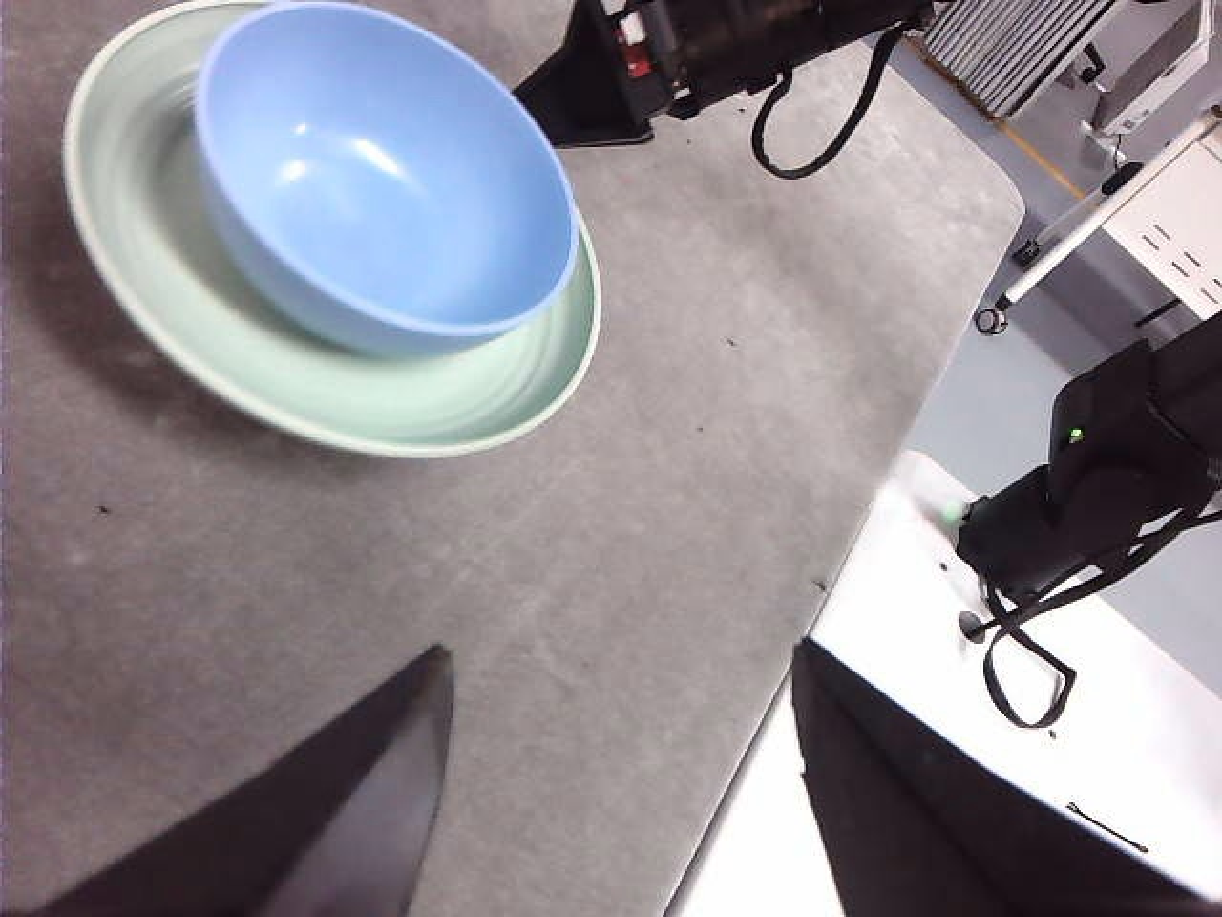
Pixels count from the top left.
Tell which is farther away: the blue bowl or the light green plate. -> blue bowl
